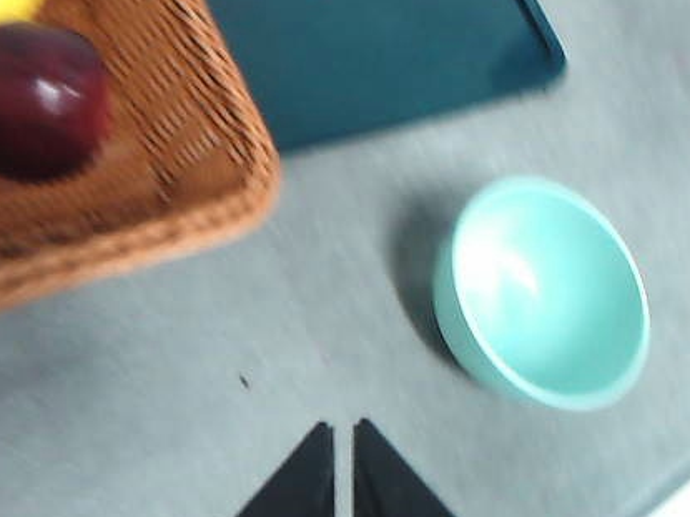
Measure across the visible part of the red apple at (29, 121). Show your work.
Actual size ≈ 6.1 cm
Edge pixels: (29, 24), (29, 178)
Size in pixels = 178 - 24 = 154 px
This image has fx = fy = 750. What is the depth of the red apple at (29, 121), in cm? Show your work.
Depth = focal length · actual size / size in pixels = 750 · 6.1 / 154 = 29.7 cm
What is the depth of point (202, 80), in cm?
34.0
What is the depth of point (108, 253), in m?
0.28
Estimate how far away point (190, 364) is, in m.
0.34
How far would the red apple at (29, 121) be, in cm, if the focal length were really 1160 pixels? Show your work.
Depth = focal length · actual size / size in pixels = 1160 · 6.1 / 154 = 45.9 cm
